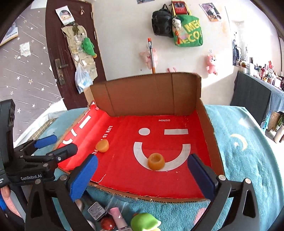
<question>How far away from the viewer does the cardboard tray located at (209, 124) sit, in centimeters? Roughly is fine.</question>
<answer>I'd estimate 18 centimeters.</answer>
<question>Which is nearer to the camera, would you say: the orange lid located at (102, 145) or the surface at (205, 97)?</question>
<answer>The nearer one is the orange lid located at (102, 145).</answer>
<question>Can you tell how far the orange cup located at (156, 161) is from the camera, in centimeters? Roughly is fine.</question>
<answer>Close to 20 centimeters.</answer>
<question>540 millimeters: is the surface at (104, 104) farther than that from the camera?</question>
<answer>no</answer>
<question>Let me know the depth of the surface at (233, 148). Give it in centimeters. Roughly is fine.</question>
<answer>About 20 centimeters.</answer>
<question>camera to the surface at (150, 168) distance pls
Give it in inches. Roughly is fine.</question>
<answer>8 inches, roughly.</answer>
